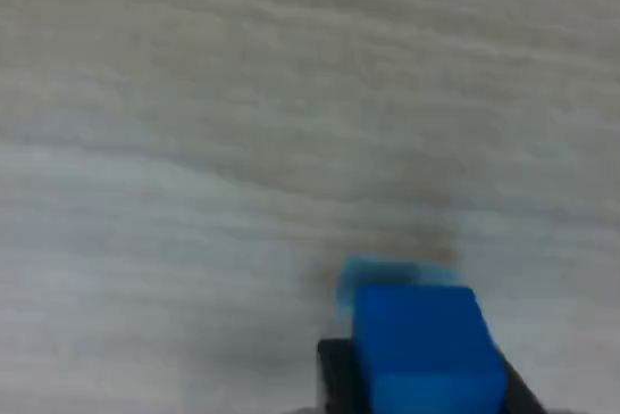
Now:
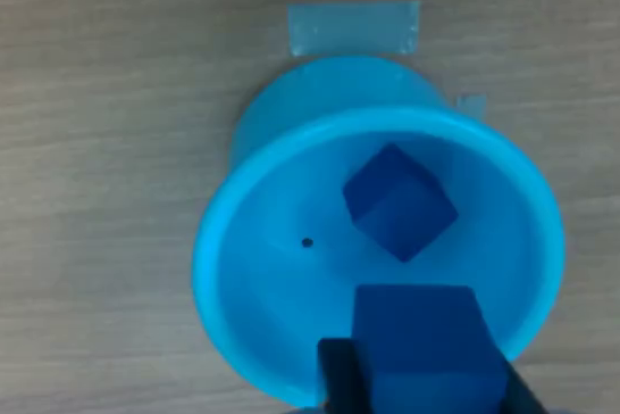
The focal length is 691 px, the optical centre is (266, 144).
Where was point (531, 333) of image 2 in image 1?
out of view
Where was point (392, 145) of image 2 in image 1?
out of view
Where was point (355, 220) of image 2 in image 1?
out of view
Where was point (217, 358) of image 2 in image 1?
out of view
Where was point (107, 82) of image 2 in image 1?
out of view
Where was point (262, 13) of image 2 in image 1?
out of view
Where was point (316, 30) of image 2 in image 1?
out of view
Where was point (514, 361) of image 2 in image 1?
out of view
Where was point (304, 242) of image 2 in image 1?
out of view
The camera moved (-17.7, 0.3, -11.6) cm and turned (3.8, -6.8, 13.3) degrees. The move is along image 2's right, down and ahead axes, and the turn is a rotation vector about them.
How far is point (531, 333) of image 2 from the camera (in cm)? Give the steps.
Match in image 1: out of view, so can't triangulate
Depth by eye ~ 19.7 cm
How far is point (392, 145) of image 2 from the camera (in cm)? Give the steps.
Match in image 1: out of view, so can't triangulate
Depth by eye ~ 24.4 cm
